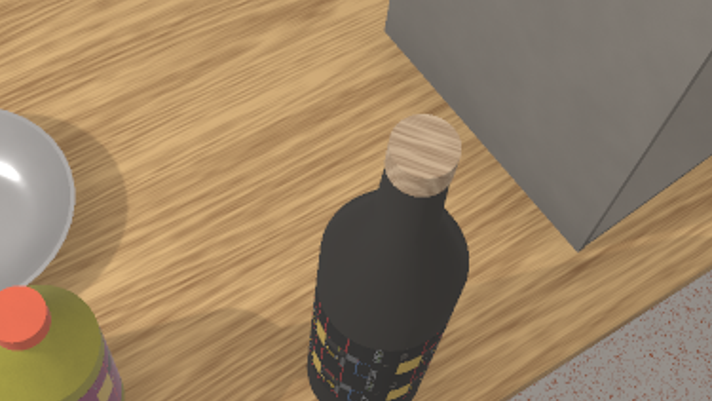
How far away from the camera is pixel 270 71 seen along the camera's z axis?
79.7cm

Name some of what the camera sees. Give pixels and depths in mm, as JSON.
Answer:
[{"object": "bottle", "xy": [48, 369], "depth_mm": 554}]

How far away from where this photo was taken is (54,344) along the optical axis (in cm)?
55.2

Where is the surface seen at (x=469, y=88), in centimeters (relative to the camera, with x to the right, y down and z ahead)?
(8.1, -8.0, 75.4)

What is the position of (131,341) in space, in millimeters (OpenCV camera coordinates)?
(-147, 92, 698)

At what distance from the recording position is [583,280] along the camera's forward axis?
74.1cm

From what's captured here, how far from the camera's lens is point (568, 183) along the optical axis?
70.9 cm

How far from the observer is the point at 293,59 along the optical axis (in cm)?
80.3

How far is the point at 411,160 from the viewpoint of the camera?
429 millimetres

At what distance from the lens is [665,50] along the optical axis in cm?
55.2

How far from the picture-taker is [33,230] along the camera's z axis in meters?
0.720

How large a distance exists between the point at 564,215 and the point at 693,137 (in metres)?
0.135
